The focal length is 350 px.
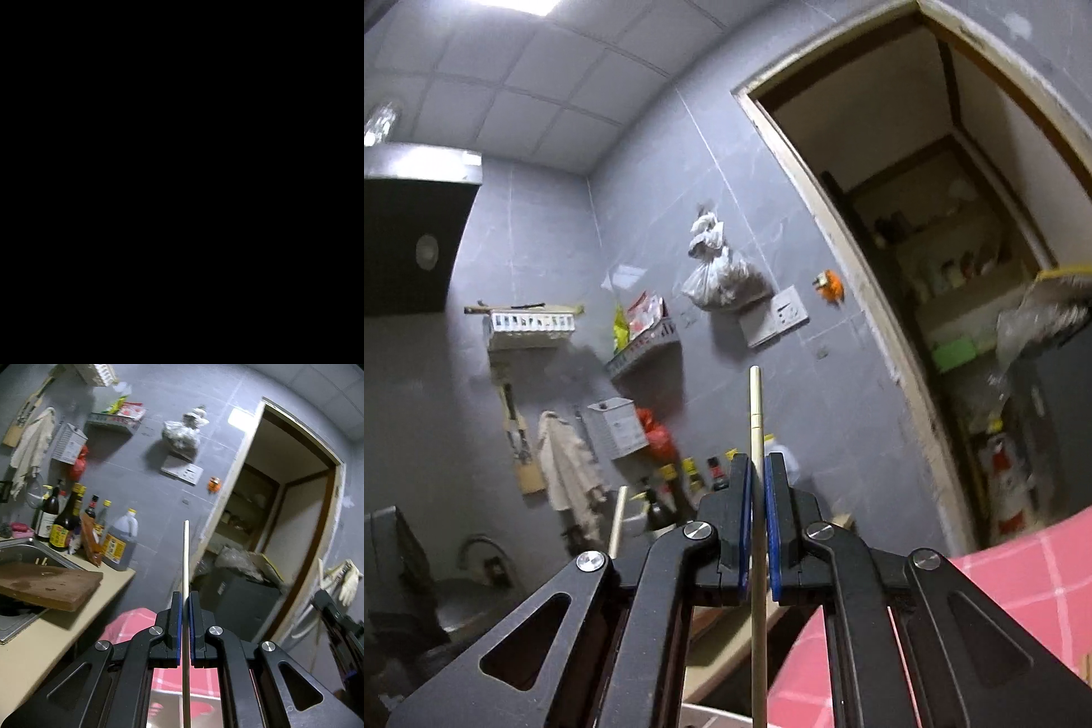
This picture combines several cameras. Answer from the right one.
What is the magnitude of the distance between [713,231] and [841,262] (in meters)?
0.323

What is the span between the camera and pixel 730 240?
2.882 ft

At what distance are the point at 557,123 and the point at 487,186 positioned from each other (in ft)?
1.220

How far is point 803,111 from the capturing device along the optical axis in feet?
3.915

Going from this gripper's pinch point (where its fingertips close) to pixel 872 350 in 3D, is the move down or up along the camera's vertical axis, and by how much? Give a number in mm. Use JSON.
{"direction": "up", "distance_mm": 70}

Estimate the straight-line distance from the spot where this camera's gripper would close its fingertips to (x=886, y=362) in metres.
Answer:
0.629

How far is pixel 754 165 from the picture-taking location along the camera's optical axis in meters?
0.824

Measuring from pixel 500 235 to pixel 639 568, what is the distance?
1.215m

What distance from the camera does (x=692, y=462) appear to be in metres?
0.941

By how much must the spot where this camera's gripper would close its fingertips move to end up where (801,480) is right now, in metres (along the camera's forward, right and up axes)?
(0.586, 0.150, -0.216)

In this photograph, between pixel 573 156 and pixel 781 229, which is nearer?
pixel 781 229

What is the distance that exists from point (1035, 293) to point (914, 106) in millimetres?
1209

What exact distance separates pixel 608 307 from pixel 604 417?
17.37 inches

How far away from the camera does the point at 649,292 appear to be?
1.065 m

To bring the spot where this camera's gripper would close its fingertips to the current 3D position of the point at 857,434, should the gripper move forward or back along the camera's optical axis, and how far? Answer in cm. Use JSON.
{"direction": "forward", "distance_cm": 58.0}

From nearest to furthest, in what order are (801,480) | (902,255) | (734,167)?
(801,480), (734,167), (902,255)

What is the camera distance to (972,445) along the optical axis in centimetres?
136.4

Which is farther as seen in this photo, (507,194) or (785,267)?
(507,194)

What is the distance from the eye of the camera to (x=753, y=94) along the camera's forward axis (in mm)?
832

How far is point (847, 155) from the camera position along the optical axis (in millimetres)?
1595

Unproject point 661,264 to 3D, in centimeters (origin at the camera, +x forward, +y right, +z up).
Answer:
(103.6, -21.0, 31.2)

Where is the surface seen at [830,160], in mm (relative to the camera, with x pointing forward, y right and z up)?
(1612, 549, 1135)

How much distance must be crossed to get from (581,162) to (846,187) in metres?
1.526

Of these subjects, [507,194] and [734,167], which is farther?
[507,194]

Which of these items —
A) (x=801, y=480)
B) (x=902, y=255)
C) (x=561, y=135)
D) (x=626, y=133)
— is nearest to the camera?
(x=801, y=480)

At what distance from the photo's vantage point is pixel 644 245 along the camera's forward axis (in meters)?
1.082

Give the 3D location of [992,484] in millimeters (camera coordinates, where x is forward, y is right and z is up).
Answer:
(1183, 1231, -561)
